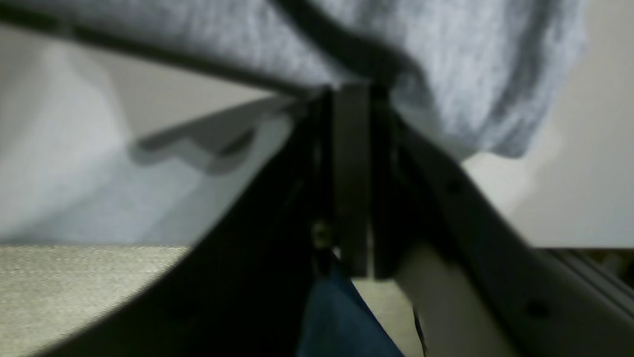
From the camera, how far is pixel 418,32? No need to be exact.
13 centimetres.
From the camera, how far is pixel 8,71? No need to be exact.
10 centimetres.
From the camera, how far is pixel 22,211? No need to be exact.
12 centimetres.
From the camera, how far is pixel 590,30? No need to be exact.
15 centimetres.
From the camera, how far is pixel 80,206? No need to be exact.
12 centimetres.
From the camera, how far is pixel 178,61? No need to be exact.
11 centimetres.
